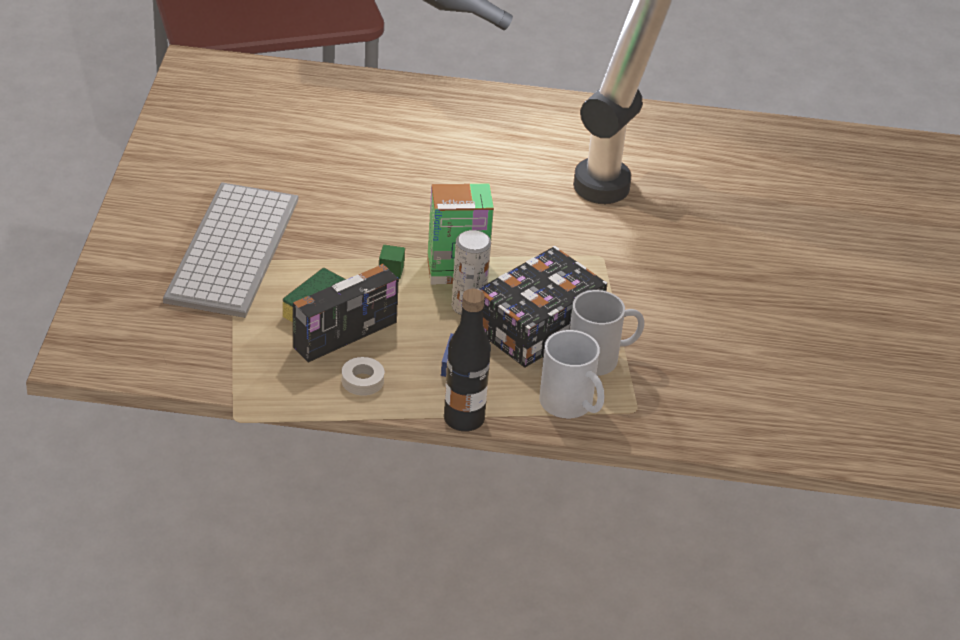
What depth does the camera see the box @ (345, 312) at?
290 centimetres
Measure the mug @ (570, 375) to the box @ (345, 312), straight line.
35 centimetres
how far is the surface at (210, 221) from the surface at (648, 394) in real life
76 centimetres
